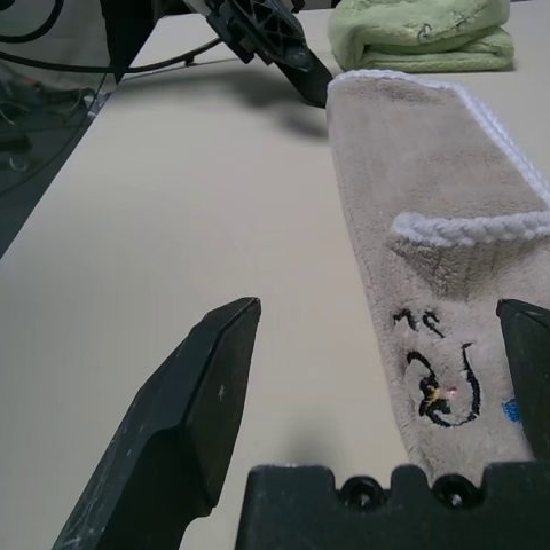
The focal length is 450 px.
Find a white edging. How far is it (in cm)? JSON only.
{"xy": [481, 114], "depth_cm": 33.5}
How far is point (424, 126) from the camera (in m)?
0.323
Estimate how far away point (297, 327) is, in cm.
18.9
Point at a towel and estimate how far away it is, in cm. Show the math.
Position in the image: (418, 34)
Edges: (329, 36), (510, 36)
Size in pixels = 510 − 329 = 181 px
Actual size ≈ 17.9 cm
Depth = focal length × actual size ÷ size in pixels = 450 × 17.9 ÷ 181 = 44.5 cm
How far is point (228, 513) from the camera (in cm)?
13.4
